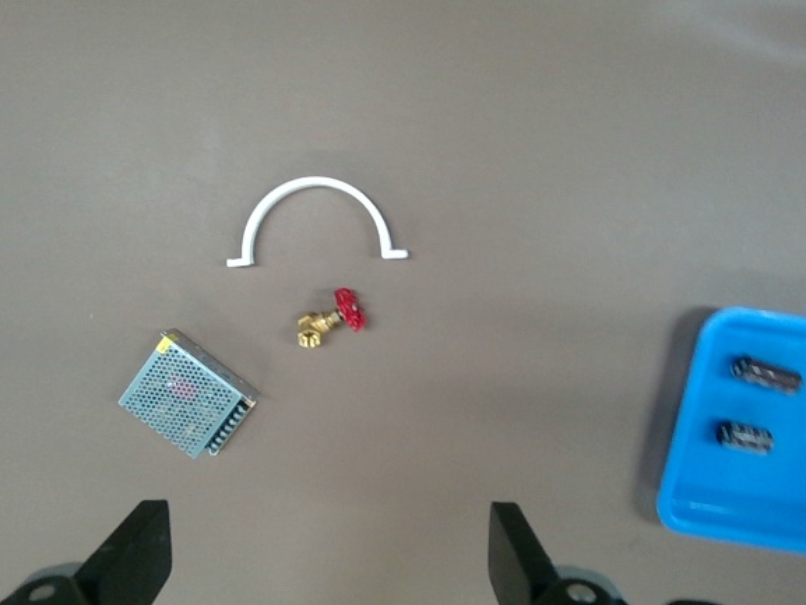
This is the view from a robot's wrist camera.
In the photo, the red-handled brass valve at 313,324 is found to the left of the gripper.
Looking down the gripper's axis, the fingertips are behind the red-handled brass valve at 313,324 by 44 cm.
